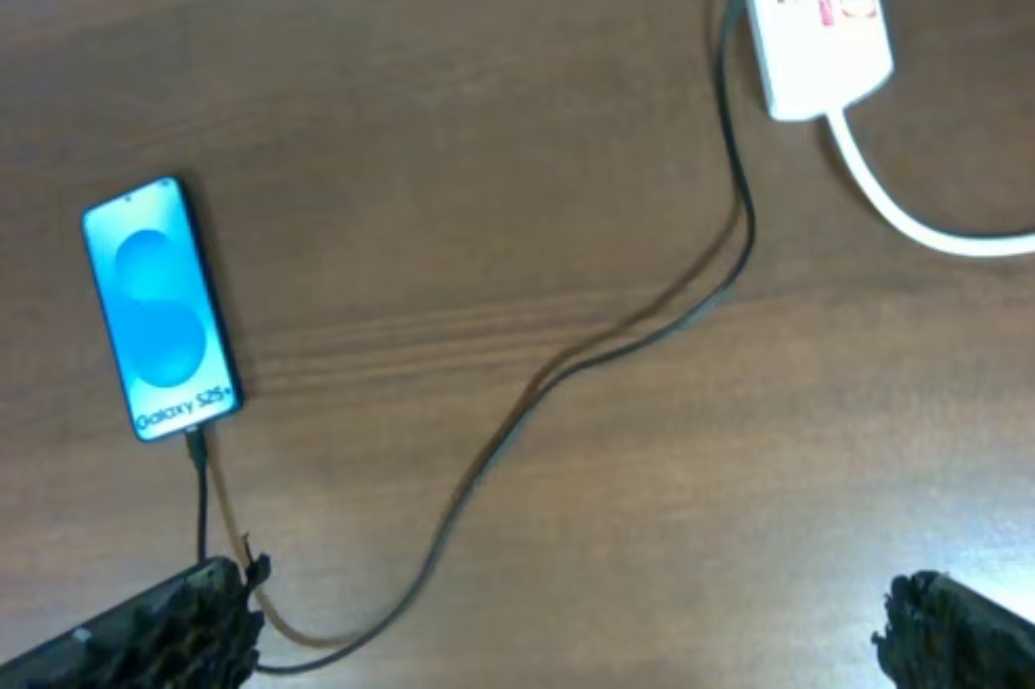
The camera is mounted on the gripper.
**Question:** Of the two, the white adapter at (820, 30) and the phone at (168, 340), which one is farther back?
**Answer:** That would be the phone.

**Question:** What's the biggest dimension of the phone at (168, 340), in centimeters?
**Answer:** I'd guess 15.8 centimeters.

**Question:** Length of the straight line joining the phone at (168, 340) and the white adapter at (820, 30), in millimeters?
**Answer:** Roughly 426 millimeters.

